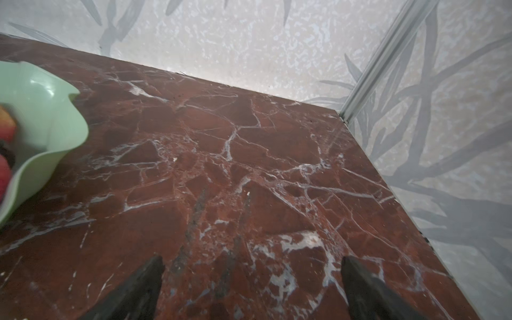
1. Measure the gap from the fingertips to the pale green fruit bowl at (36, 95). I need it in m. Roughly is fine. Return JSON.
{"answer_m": 0.25}
